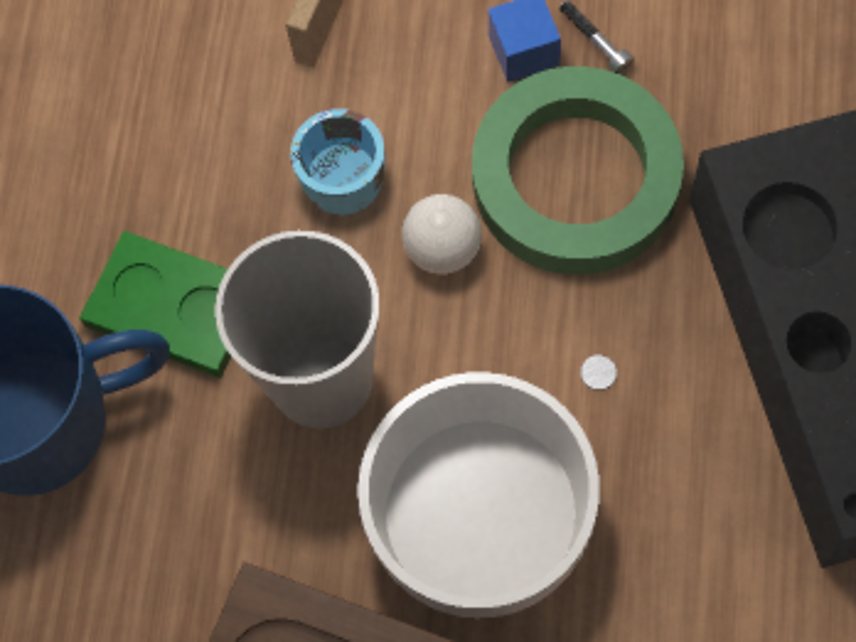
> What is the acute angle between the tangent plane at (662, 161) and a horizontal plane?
roughly 0°
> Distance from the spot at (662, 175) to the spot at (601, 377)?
roughly 11.5 centimeters
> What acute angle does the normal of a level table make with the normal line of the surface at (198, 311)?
roughly 2°
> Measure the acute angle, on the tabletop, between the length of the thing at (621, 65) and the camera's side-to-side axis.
roughly 51°
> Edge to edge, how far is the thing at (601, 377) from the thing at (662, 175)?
roughly 4.7 centimeters
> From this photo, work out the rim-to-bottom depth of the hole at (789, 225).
roughly 1.4 centimeters
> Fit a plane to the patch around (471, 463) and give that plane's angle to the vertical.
roughly 90°
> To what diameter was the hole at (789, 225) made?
roughly 4.8 centimeters
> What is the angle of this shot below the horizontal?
roughly 70°
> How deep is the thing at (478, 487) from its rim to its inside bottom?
roughly 5.3 centimeters
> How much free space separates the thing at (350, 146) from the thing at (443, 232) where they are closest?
roughly 2.4 centimeters
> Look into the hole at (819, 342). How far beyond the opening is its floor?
roughly 3.1 centimeters
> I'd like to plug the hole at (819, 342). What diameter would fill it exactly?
roughly 3.3 centimeters
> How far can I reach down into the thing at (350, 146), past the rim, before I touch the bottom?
roughly 2.9 centimeters
